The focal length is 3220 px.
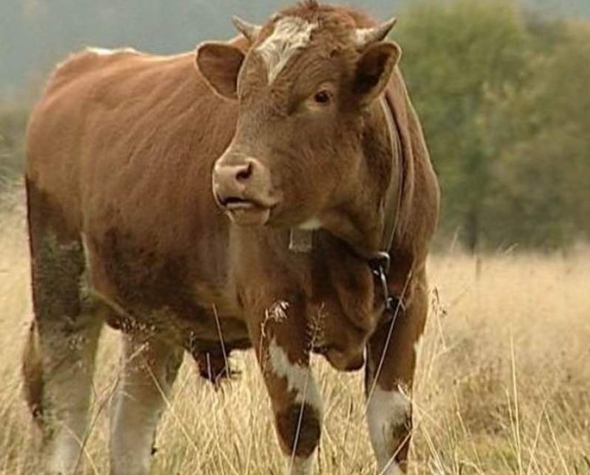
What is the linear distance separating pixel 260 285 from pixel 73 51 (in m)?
5.76

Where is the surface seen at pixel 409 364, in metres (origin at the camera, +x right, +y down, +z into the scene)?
(0.40, 0.45, 11.35)

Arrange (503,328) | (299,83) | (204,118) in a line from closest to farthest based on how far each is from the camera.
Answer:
(299,83)
(204,118)
(503,328)

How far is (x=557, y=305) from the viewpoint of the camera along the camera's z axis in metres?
26.8

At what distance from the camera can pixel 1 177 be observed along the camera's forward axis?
19448mm

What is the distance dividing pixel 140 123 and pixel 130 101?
0.52 meters

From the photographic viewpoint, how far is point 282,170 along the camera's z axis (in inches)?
402

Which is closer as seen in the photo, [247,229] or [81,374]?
[247,229]

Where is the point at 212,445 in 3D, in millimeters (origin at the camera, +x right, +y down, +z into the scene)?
(-313, 796, 12307)

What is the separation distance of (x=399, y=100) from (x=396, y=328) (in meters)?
0.81

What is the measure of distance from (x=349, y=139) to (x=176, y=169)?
5.93 ft

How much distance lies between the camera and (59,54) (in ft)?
90.9

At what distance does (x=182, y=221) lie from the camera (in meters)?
12.0

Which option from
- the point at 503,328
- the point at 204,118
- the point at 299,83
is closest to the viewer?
the point at 299,83

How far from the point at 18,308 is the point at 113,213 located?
17.3ft

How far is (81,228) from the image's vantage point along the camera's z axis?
13740 millimetres

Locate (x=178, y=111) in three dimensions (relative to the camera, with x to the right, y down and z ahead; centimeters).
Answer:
(-46, -50, 1275)

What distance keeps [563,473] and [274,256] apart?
1405 mm

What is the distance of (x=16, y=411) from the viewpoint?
49.8 ft

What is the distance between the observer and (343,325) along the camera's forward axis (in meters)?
10.9

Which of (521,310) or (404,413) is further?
(521,310)

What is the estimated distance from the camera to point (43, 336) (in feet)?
47.0

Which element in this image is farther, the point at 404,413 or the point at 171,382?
the point at 171,382
